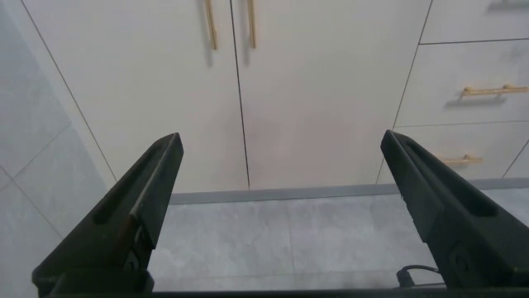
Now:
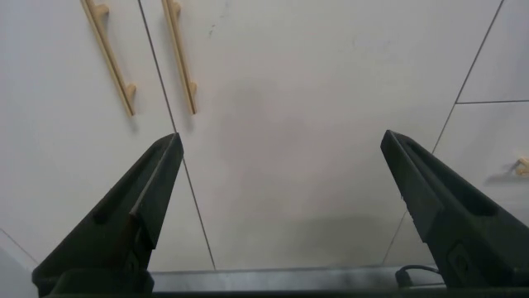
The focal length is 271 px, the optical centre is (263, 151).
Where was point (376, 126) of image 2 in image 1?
[364, 61]
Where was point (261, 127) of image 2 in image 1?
[292, 60]
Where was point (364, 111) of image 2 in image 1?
[356, 50]
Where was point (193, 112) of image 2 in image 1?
[254, 47]
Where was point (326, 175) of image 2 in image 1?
[332, 99]
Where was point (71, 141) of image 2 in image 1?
[171, 69]
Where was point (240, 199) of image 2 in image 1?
[274, 118]
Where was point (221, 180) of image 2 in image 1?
[263, 102]
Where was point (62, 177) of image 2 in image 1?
[158, 98]
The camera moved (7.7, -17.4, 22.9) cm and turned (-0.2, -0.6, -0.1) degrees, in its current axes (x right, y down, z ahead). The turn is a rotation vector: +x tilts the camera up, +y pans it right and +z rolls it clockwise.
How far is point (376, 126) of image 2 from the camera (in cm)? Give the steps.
In image 1: (364, 61)
Lens distortion: small
Corrected for the turn = (364, 61) rotated by (0.2, 0.6, 0.1) degrees = (368, 60)
Shift in y = 60 - 126 = -66 px
Pixels from centre = 60 - 151 = -91 px
Depth = (focal length * move down - pixels from centre * move ahead) / shift = (271 * (-17.4) - (-91) * 22.9) / (-66) = (-4715.4 - (-2083.9)) / (-66) = -2631.5 / (-66) = 39.9 cm
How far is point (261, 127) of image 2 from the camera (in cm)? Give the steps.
In image 1: (292, 60)
Lens distortion: small
Corrected for the turn = (292, 60) rotated by (0.2, 0.6, 0.1) degrees = (295, 59)
Shift in y = 59 - 127 = -68 px
Pixels from centre = 59 - 151 = -92 px
Depth = (focal length * move down - pixels from centre * move ahead) / shift = (271 * (-17.4) - (-92) * 22.9) / (-68) = (-4715.4 - (-2106.8)) / (-68) = -2608.6 / (-68) = 38.4 cm
